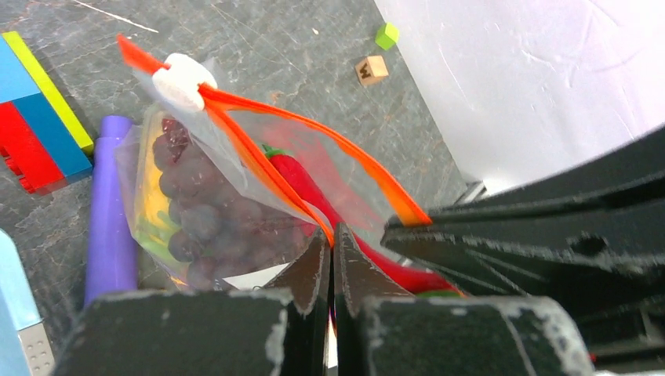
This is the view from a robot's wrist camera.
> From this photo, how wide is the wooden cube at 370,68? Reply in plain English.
Close to 4.0 centimeters.
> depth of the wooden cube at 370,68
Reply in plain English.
That's 46.4 centimeters.
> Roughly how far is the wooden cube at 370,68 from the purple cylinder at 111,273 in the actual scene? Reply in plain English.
Roughly 37.9 centimeters.
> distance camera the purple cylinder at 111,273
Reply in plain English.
Somewhere near 25.5 centimeters.
